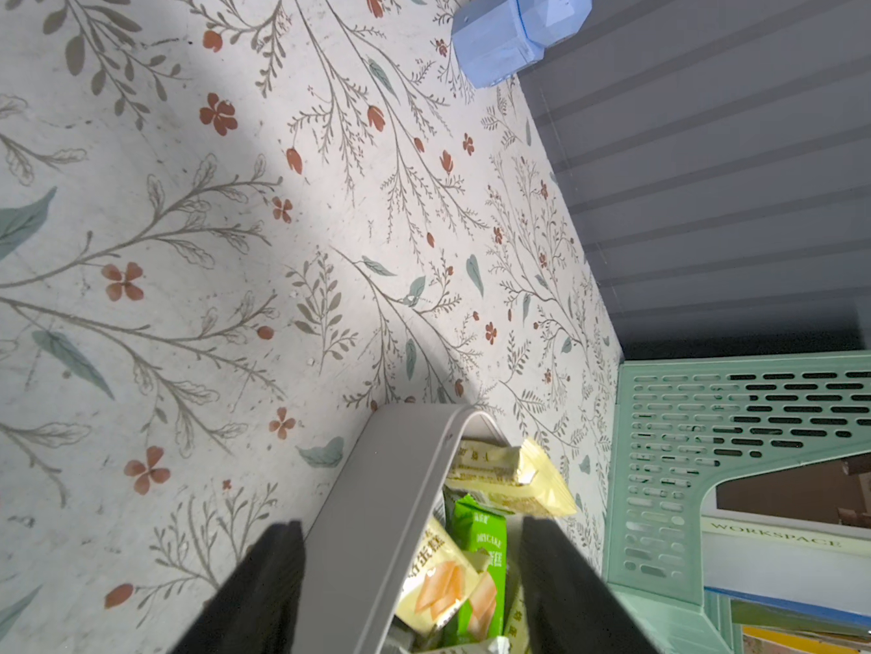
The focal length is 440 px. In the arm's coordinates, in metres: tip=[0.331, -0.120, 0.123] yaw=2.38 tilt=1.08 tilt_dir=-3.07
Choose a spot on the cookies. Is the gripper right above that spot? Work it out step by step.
Cookies: pixel (458, 580)
Going straight down, the gripper lands at: (177, 489)
Error right in the image ≈ 0.126 m
Error up in the image ≈ -0.051 m
Image right, in the arm's axes = (cos(yaw), sin(yaw)) = (cos(2.38), sin(2.38)) = (-0.724, 0.690)
Image up, in the arm's axes = (-sin(yaw), cos(yaw)) = (-0.690, -0.724)
Move = error right * image right + error up * image up = 0.126 * (-0.724, 0.690) + (-0.051) * (-0.690, -0.724) = (-0.056, 0.124) m
New position = tip + move = (0.331, -0.120) + (-0.056, 0.124) = (0.275, 0.004) m
Distance to move = sqrt((-0.056)^2 + 0.124^2) = 0.136 m
Lined up (within 0.02 m)? 0.136 >= 0.02, so no
